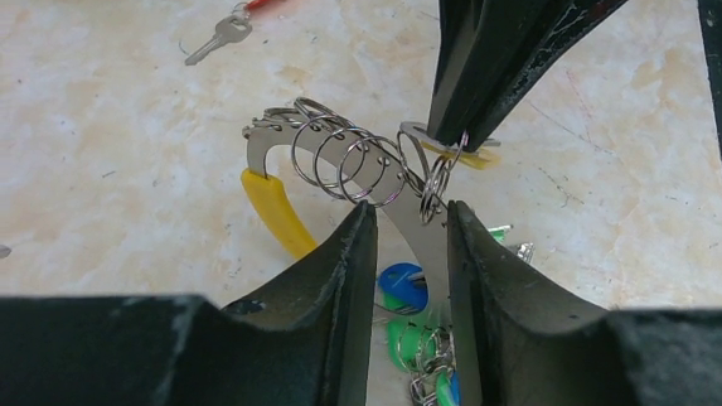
Looking at the gripper, is the silver key located at x=233, y=29 off to its left or its right? left
How far past the fingertips, in the pointing direction, is the silver key located at x=233, y=29? approx. 21.1 centimetres
